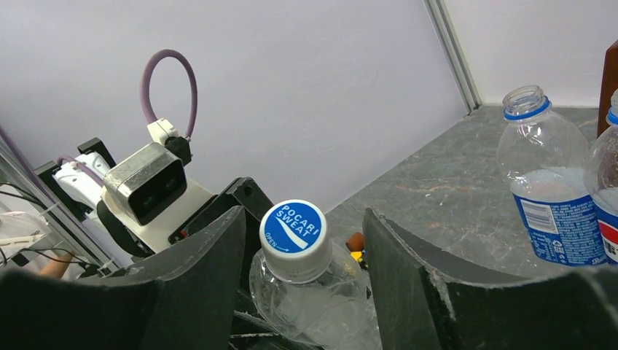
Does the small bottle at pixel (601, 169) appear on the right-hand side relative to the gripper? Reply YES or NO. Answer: YES
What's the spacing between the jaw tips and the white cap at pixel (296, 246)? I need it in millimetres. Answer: Approximately 26 millimetres
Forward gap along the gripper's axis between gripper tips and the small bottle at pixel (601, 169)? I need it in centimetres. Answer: Approximately 6.1 centimetres
